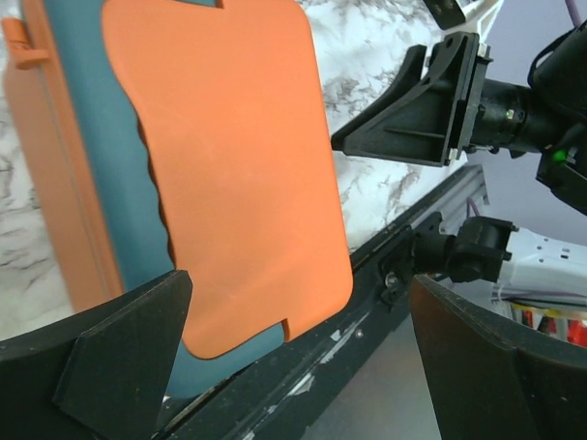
lateral gap to the orange latch @ (26, 57): left by 0.112 m
